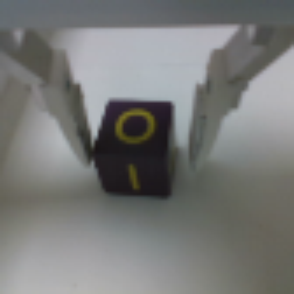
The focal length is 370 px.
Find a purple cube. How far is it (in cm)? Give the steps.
Position in the image: (134, 152)
Edge pixels: (96, 148), (173, 148)
Span in the image = 173 - 96 = 77 px
Real span ≈ 3.9 cm
Depth = focal length · real span / span in the image = 370 · 3.9 / 77 = 18.7 cm
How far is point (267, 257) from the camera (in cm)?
16.3
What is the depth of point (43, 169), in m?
0.20
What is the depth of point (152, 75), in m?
0.23
